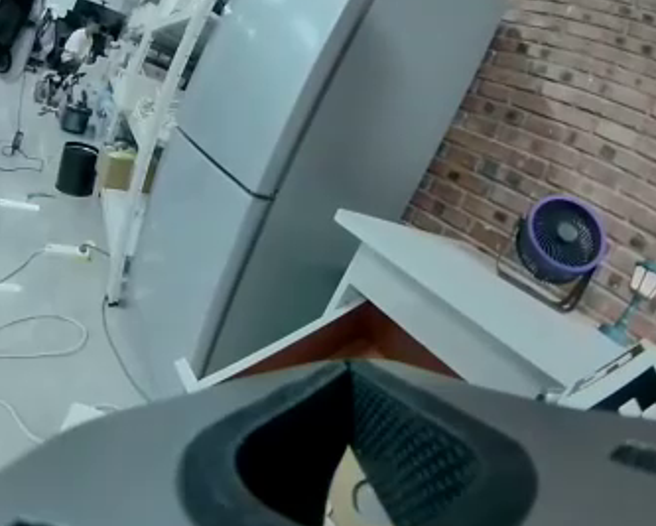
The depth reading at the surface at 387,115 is 56 cm.
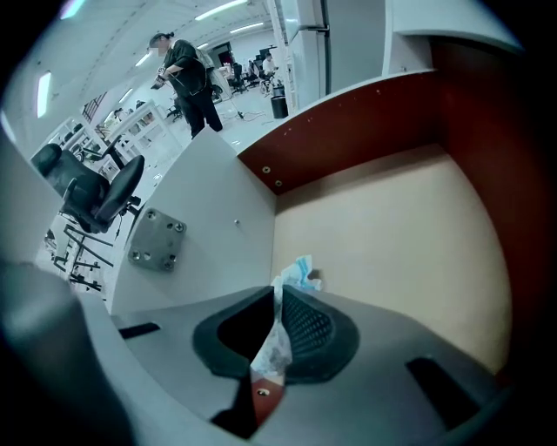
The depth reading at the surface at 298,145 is 15 cm.
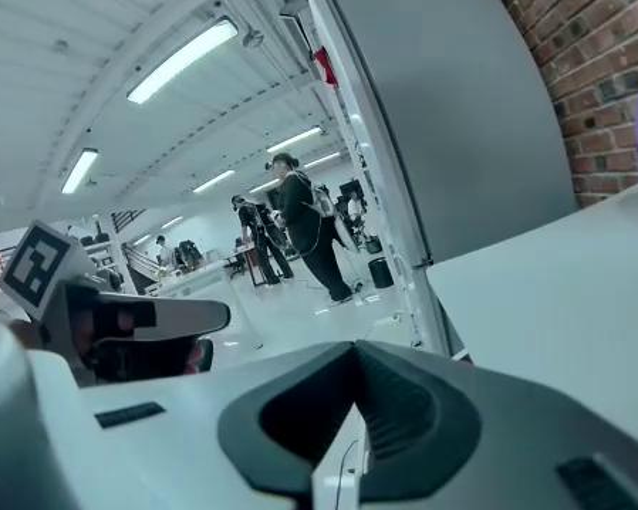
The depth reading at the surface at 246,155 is 354 cm.
